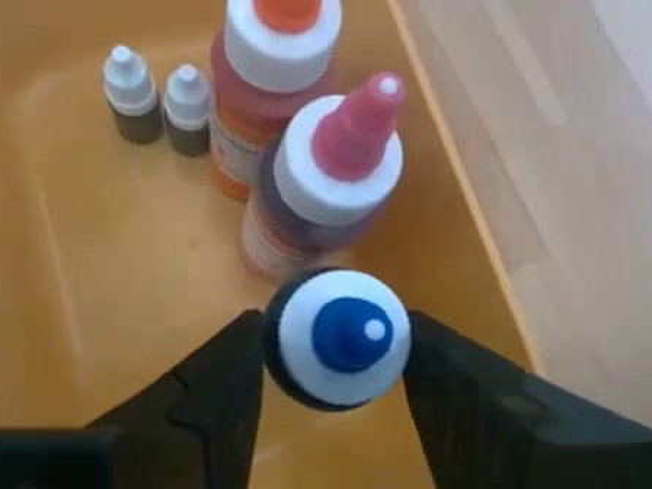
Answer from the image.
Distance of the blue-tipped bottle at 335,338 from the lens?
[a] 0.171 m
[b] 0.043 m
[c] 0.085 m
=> [c]
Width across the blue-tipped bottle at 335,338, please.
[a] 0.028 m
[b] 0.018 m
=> [a]
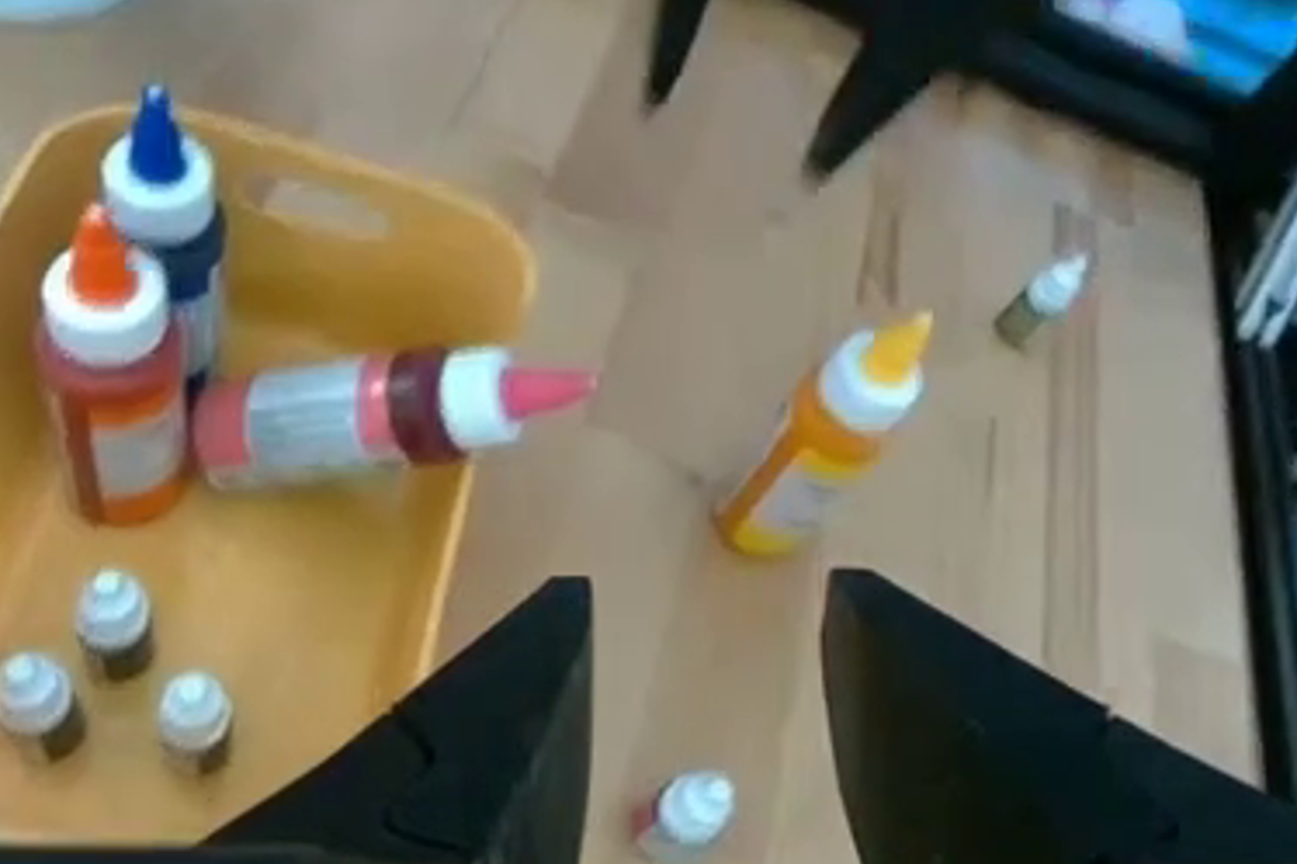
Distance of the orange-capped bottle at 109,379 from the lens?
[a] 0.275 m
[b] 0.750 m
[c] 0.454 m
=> [a]
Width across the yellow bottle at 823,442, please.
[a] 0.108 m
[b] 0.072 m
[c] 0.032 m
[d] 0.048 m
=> [c]
